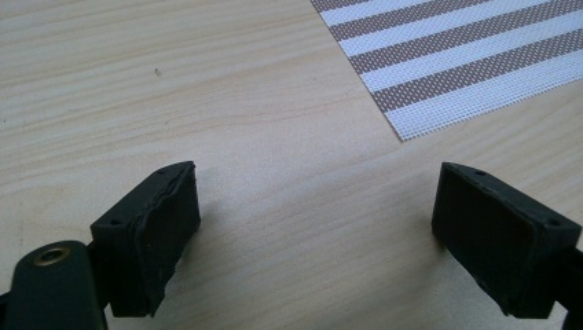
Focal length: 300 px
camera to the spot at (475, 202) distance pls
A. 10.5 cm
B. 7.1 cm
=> B
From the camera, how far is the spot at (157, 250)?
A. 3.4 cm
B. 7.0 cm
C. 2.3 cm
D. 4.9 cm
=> B
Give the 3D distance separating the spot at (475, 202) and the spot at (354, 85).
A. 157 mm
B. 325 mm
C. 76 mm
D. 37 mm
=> C
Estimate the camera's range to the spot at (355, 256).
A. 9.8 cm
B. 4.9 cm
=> A
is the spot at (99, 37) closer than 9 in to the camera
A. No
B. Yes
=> B
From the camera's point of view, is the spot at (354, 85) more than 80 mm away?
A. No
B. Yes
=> B
